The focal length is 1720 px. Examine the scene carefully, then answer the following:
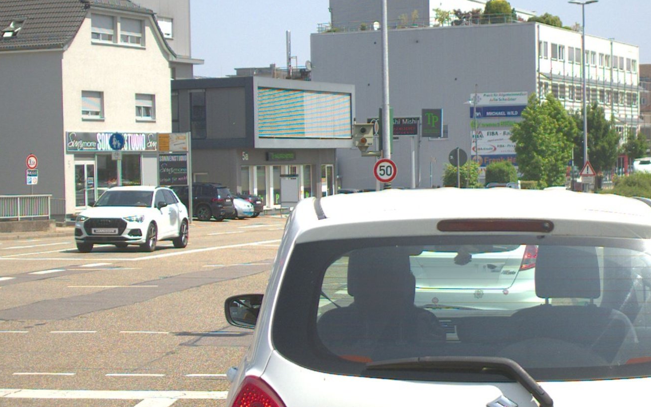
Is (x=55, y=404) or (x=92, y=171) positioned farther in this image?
(x=92, y=171)

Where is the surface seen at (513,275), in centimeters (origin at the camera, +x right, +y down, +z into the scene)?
(49, 19, 450)

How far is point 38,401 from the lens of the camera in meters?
12.5

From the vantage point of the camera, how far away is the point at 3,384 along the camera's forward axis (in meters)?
13.5

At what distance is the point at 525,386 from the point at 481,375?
0.98ft

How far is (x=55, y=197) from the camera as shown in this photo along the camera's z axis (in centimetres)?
6220

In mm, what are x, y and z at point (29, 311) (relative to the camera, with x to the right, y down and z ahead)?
(-3635, 1321, 21149)

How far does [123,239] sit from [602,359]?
120 feet

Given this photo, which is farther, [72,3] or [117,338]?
[72,3]

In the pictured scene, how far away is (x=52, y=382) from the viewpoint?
1369cm

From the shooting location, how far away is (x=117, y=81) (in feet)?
257

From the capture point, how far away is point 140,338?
17.5 m

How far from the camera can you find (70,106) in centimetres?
7557

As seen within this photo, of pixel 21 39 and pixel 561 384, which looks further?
pixel 21 39

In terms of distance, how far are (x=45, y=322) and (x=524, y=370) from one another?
50.3 feet

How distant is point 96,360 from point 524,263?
11138 mm

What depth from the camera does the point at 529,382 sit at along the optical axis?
14.9 ft

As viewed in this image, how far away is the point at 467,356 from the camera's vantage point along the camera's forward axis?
472 centimetres

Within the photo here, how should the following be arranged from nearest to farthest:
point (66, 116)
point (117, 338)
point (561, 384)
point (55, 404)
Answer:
point (561, 384)
point (55, 404)
point (117, 338)
point (66, 116)

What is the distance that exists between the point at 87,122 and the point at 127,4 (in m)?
6.23

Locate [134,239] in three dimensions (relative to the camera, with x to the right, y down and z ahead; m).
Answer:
(-4.56, 0.85, 41.03)

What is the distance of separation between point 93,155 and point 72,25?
581 cm

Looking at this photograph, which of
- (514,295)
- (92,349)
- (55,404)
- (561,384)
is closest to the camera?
(514,295)
